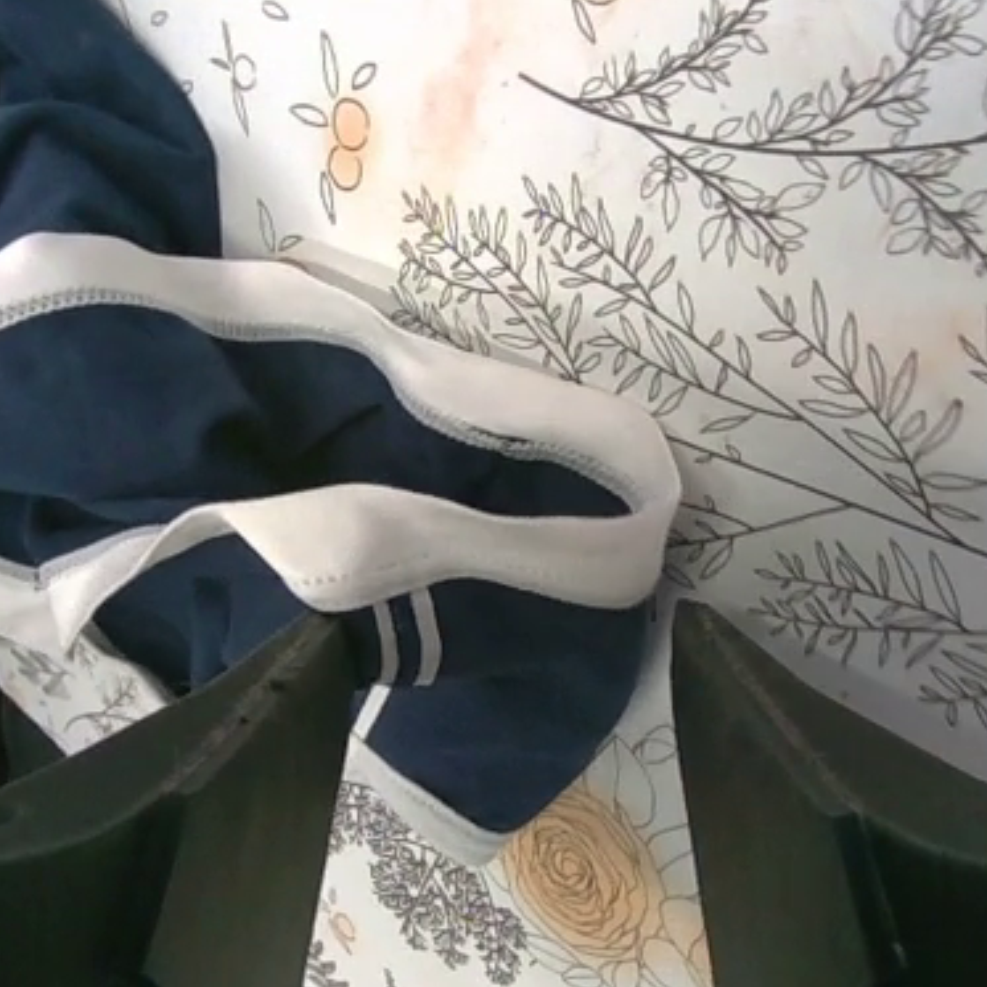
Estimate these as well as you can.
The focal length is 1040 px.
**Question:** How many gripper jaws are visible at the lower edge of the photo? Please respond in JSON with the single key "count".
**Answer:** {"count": 2}

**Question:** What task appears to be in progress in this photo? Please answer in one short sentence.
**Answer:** A gripper appears to be handling a piece of clothing on a patterned surface.

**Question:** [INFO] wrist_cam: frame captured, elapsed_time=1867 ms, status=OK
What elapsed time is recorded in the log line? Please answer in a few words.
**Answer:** 1867 ms

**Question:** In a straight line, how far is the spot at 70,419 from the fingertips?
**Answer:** about 8.0 cm

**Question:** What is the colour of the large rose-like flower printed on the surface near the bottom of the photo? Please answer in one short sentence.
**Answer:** The printed flower is a pale orange colour.

